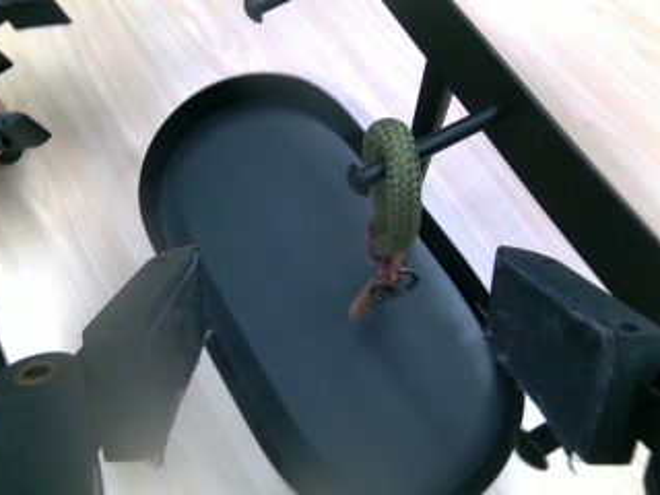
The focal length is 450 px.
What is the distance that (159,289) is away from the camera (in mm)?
79

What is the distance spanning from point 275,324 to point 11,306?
189mm

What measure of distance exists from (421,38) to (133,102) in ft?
0.907

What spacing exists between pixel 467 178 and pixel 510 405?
0.476ft

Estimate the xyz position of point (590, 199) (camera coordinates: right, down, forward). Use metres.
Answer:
(0.057, -0.011, 0.101)

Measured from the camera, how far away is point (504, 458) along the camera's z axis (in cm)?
23.5

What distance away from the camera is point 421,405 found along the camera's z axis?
0.271 m

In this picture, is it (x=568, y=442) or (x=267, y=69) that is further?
(x=267, y=69)

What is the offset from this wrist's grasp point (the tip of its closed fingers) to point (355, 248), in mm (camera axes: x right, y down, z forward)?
(14, -6, 185)

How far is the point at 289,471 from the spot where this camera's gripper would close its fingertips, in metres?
0.184

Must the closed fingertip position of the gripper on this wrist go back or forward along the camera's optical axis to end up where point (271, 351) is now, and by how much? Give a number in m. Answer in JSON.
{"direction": "forward", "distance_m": 0.171}

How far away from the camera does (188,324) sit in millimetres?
87

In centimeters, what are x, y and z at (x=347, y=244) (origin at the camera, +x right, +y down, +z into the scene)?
(1.1, -0.2, 29.9)

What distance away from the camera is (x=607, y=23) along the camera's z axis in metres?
0.332

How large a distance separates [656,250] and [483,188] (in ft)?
0.726

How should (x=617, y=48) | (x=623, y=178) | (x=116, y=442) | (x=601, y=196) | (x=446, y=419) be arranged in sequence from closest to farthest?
(x=116, y=442)
(x=601, y=196)
(x=446, y=419)
(x=623, y=178)
(x=617, y=48)

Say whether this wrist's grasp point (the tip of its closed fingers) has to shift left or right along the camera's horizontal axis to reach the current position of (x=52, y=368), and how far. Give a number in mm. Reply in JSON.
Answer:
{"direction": "left", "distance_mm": 44}

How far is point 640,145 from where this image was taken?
0.307 metres

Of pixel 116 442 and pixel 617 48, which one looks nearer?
pixel 116 442

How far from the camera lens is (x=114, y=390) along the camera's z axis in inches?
2.60

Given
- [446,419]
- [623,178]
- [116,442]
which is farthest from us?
[623,178]

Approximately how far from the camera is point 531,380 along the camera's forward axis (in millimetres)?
87

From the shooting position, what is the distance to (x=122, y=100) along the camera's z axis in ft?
1.110

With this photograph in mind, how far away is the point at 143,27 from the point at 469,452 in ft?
1.273

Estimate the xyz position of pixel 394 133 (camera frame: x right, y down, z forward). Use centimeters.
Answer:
(1.5, -2.7, 10.8)

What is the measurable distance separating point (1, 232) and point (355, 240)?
10.24 inches

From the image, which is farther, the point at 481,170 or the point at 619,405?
the point at 481,170
